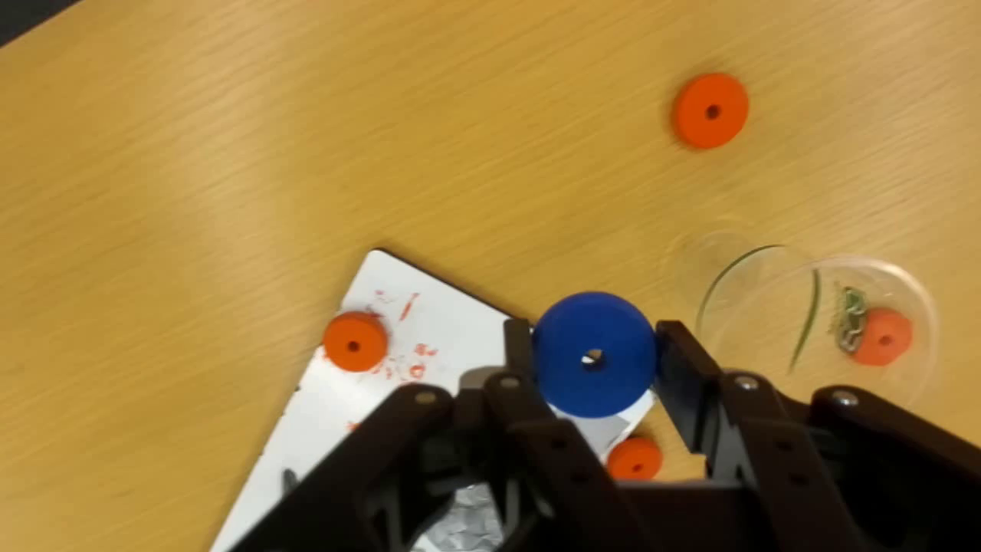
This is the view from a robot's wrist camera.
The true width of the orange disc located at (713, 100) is 0.04 m.
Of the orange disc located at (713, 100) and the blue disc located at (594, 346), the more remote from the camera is the orange disc.
